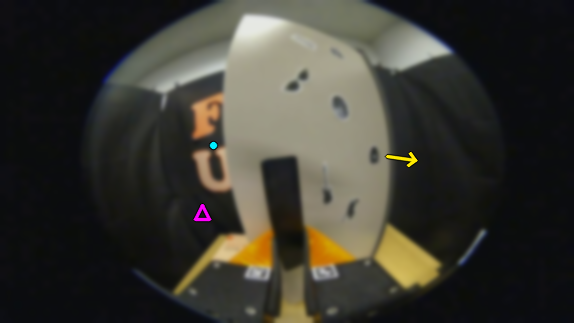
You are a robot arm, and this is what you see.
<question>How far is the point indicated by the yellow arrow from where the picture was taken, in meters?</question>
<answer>0.784</answer>
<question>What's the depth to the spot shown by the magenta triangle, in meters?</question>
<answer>0.886</answer>
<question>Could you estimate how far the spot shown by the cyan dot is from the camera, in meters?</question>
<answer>0.797</answer>
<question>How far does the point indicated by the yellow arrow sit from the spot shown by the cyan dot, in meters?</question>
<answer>1.373</answer>
